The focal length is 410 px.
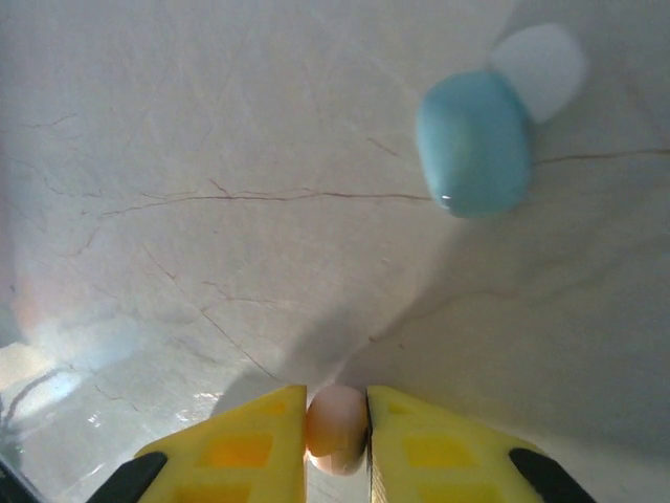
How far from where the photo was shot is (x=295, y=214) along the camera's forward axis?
9.4 centimetres

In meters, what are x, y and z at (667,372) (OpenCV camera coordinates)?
(0.052, 0.018, 0.063)

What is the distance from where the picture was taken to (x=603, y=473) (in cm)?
7.2

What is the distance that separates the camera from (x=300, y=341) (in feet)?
0.342

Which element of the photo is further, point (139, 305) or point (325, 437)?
point (139, 305)

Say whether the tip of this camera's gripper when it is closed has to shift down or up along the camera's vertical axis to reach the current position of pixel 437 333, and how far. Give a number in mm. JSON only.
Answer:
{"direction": "up", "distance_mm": 19}

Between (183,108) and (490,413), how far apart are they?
0.328ft

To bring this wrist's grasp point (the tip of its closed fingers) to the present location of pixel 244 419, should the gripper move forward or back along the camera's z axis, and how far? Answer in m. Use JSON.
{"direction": "back", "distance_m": 0.018}

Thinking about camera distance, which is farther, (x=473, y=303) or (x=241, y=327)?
(x=241, y=327)

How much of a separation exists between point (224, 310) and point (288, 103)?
0.061 m

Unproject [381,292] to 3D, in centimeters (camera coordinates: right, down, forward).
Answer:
(1.1, 0.8, 8.7)

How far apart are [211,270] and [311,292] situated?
0.113 ft

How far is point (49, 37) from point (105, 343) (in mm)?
112

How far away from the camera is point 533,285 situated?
0.229ft

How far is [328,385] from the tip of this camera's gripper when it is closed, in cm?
1.1

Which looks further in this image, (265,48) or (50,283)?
(50,283)

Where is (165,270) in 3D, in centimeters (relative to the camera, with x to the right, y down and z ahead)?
(-5.1, 0.6, 12.9)

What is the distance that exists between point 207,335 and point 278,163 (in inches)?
2.45

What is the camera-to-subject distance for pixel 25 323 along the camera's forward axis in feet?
0.699

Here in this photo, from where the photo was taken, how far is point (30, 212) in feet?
0.562

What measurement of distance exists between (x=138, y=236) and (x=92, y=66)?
5.2cm

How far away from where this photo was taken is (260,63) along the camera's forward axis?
0.088 metres

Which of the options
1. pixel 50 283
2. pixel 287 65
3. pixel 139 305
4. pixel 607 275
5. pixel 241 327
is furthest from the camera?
pixel 50 283

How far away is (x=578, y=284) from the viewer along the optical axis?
0.066 meters

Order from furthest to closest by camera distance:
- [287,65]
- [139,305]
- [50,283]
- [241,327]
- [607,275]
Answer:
[50,283] > [139,305] > [241,327] > [287,65] > [607,275]

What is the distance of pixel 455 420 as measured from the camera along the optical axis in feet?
0.239

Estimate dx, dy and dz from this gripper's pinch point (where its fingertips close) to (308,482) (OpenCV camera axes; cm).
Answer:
(-0.8, 3.2, 2.6)
